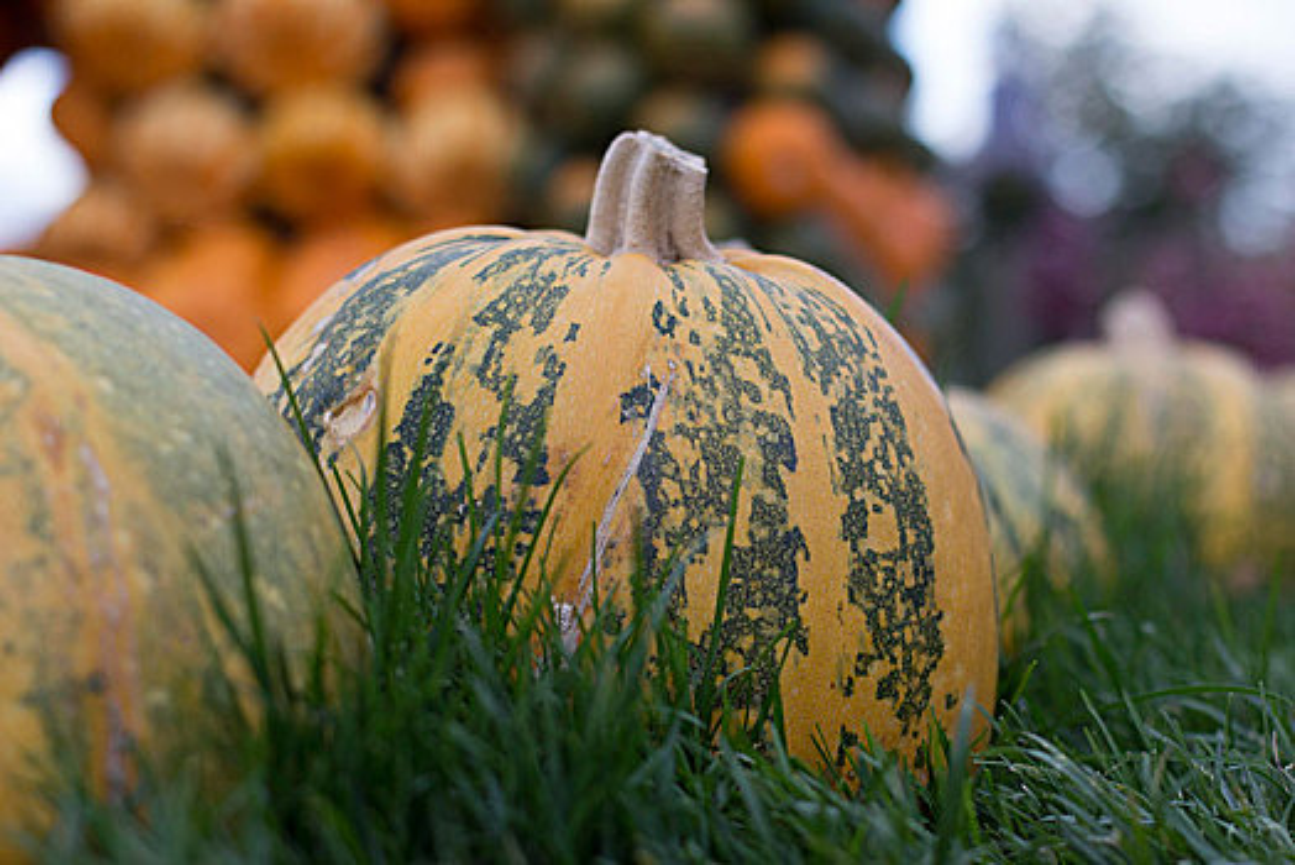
**Question:** In this image, which is closer: the pumpkin stem at (651, 201) or point (305, 505)? Tell me briefly.
**Answer:** Point (305, 505), it seems.

**Question:** Give the depth of the pumpkin at (680, 438) relative to the camera. In mm, please. Answer in a sentence.
**Answer:** It's about 551 mm away.

**Question:** The pumpkin stem at (651, 201) and the pumpkin at (680, 438): distance? In mm, please. Tell me briefly.
**Answer:** Roughly 115 mm.

**Question:** depth of point (661, 391)
In mm, please. Tell me briefly.
**Answer:** Somewhere near 560 mm.

**Question:** Let me check the distance from point (305, 505) to point (661, 391). In mm, please. Tell me briefly.
**Answer:** 126 mm

**Question:** Give me the depth of point (856, 690). In mm, please. Tell me briefly.
**Answer:** Around 554 mm.

